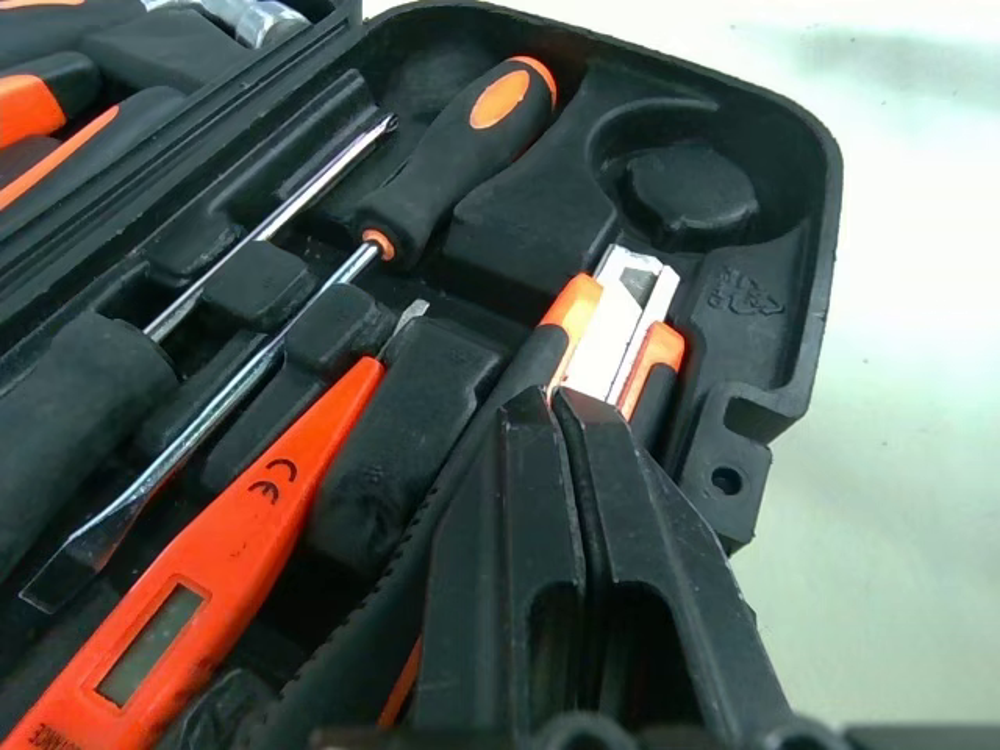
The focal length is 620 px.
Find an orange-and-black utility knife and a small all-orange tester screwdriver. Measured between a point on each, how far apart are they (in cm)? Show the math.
Orange-and-black utility knife: at (625, 336), depth ~ 12.2 cm
Small all-orange tester screwdriver: at (235, 547), depth ~ 9.6 cm
Gap in the image plane ~ 7.5 cm
Depth gap = 12.2 - 9.6 = 2.6 cm
Distance = sqrt(gap in the image plane**2 + depth gap**2) = sqrt(7.5**2 + 2.6**2) = 7.9 cm
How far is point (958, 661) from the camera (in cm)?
11.1
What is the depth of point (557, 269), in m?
0.14
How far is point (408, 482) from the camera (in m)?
0.10
